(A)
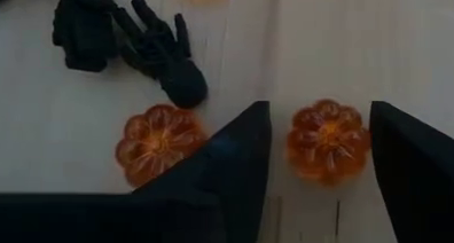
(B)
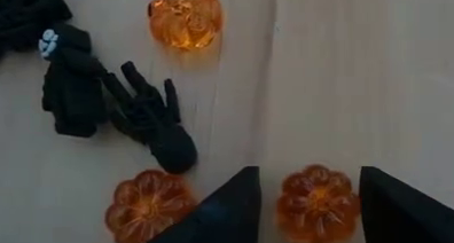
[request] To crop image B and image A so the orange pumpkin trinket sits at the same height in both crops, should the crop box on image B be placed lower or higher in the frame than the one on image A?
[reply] lower
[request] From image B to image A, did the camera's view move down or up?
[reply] down
